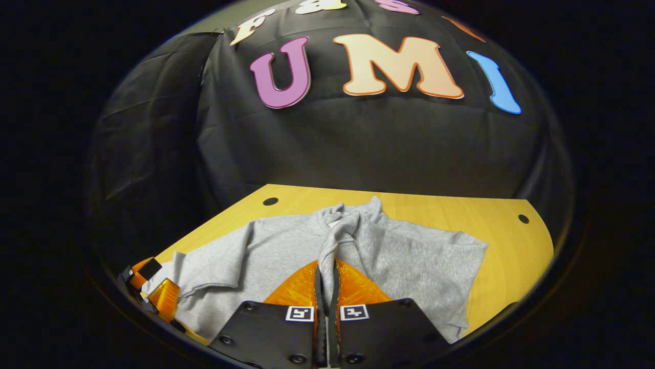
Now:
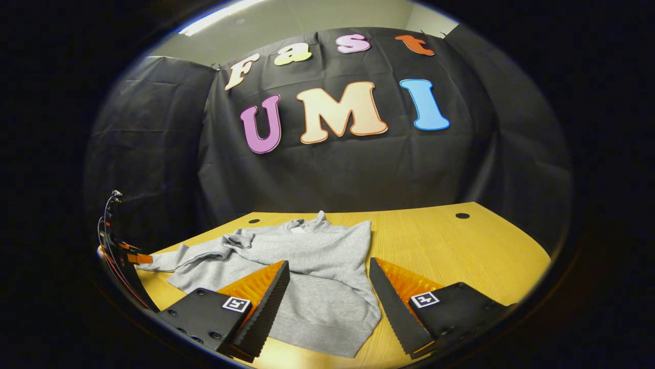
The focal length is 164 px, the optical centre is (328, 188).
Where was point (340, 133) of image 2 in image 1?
[403, 87]
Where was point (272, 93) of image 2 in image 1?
[296, 37]
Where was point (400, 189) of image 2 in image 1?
[467, 174]
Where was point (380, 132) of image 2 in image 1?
[455, 97]
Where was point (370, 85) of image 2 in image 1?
[434, 44]
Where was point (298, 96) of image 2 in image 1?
[335, 39]
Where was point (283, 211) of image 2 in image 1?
[311, 185]
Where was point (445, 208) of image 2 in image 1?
[507, 204]
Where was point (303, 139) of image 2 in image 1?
[347, 89]
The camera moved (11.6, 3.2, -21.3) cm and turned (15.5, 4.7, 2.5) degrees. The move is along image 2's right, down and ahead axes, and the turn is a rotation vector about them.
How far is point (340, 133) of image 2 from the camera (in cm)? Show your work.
Match in image 1: (403, 87)
Lens distortion: too large to triangulate
Depth by eye ≈ 64.8 cm
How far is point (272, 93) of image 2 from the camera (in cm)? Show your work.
Match in image 1: (296, 37)
Lens distortion: too large to triangulate
Depth by eye ≈ 67.6 cm
